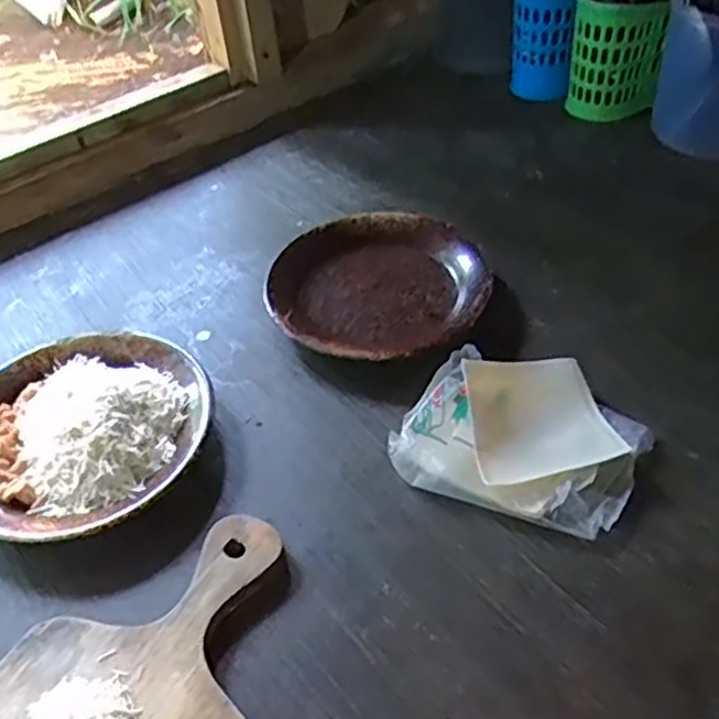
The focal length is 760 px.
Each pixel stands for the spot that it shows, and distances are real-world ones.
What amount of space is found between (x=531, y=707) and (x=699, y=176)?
501mm

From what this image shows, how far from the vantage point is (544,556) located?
0.471 meters

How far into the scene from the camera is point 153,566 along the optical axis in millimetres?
478

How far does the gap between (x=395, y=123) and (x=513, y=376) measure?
1.338 feet

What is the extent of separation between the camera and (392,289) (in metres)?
0.655

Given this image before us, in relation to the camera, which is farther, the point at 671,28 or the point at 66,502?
the point at 671,28

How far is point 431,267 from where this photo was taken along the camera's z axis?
0.665 meters

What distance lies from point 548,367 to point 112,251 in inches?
17.00

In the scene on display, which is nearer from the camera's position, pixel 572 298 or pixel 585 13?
pixel 572 298

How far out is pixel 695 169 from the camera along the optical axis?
70.5 centimetres

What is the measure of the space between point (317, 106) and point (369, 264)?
280 millimetres

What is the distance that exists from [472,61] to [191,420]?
0.614 m

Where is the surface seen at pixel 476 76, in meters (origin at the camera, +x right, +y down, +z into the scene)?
(0.142, -0.345, 0.937)

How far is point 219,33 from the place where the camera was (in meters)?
0.831

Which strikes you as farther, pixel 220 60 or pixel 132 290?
pixel 220 60

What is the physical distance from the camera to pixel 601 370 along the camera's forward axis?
0.587m

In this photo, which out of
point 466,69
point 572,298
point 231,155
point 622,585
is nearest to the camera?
point 622,585

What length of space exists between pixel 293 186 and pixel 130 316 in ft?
0.778

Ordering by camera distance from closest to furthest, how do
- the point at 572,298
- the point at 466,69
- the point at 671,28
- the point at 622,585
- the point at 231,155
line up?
the point at 622,585 → the point at 572,298 → the point at 671,28 → the point at 231,155 → the point at 466,69

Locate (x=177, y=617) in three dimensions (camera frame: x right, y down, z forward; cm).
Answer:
(-10.7, 15.1, 44.0)

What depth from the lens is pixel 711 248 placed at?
0.663 meters

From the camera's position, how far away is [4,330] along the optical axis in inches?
25.82

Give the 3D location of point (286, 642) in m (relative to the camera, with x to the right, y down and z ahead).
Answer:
(-0.042, 0.165, 0.438)
